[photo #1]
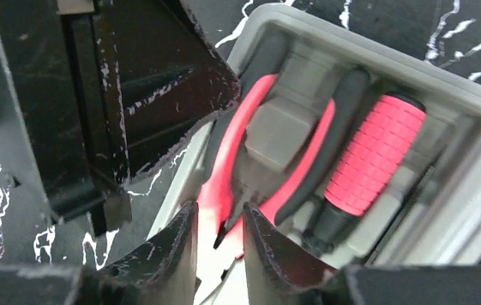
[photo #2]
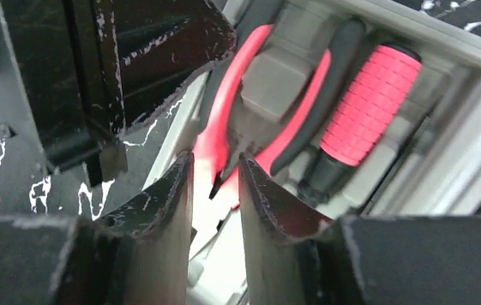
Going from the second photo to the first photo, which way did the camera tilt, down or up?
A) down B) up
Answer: B) up
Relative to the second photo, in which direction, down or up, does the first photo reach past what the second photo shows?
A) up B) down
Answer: A) up
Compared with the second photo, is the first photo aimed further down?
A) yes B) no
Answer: B) no
